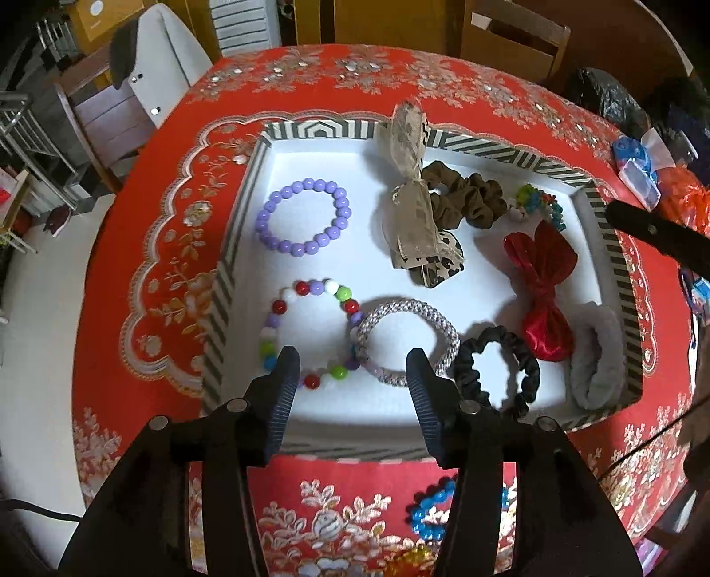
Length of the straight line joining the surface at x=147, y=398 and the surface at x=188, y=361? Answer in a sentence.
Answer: The actual distance between the surface at x=147, y=398 and the surface at x=188, y=361 is close to 4.9cm.
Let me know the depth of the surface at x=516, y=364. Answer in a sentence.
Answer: Seen from the camera, the surface at x=516, y=364 lies at a depth of 16.3cm.
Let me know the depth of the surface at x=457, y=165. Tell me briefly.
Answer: The surface at x=457, y=165 appears at a camera distance of 21.5cm.
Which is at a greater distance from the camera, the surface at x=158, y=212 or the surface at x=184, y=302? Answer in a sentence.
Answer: Measured from the camera, the farther of the surface at x=158, y=212 and the surface at x=184, y=302 is the surface at x=158, y=212.
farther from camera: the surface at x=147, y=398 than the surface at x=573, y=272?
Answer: No.
